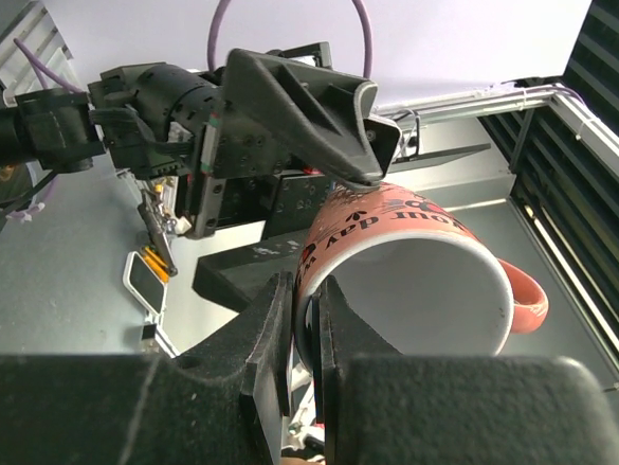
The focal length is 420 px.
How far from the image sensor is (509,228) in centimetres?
314.6

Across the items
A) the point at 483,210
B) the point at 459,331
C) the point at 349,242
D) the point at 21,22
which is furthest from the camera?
the point at 483,210

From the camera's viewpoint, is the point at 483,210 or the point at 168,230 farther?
the point at 483,210

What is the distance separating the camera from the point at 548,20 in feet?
2.466

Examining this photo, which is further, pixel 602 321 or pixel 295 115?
pixel 602 321

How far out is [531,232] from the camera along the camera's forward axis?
305.2 centimetres

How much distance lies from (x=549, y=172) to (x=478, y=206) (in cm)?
61.8

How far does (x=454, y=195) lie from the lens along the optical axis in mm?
3238

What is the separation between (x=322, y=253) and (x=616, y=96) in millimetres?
2754

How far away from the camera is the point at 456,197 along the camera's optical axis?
3248mm

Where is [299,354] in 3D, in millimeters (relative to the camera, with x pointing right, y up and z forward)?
(-3, -35, 119)

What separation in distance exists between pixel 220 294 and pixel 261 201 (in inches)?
2.69

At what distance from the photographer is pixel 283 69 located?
0.186m

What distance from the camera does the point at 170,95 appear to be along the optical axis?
0.261 metres

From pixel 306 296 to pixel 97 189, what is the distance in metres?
0.733

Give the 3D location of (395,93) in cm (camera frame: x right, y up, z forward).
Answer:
(17.6, 28.5, 84.4)

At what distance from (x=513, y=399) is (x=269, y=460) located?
0.176ft

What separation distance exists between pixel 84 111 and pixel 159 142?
24.1 centimetres

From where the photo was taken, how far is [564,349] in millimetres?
2541

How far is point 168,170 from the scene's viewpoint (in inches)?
12.77

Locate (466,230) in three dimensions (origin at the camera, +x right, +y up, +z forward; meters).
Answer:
(0.049, 0.001, 0.129)

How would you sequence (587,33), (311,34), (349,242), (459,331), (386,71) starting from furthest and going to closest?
(587,33)
(386,71)
(311,34)
(459,331)
(349,242)

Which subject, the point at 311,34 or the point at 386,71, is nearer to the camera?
the point at 311,34
